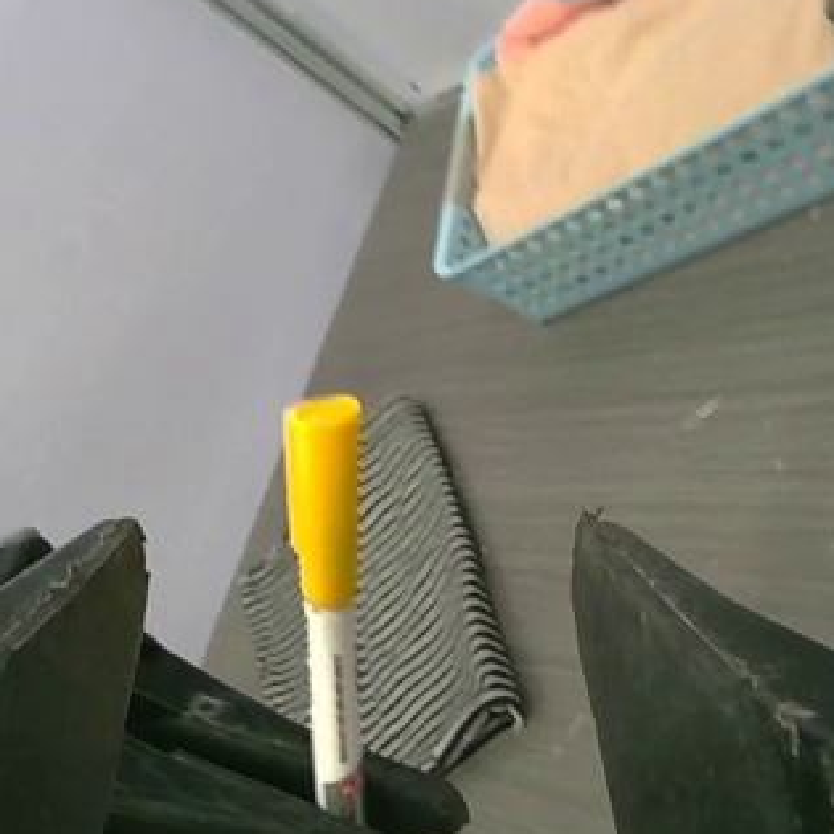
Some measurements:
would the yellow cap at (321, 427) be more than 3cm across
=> Nope
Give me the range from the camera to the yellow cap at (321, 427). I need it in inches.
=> 6.8in
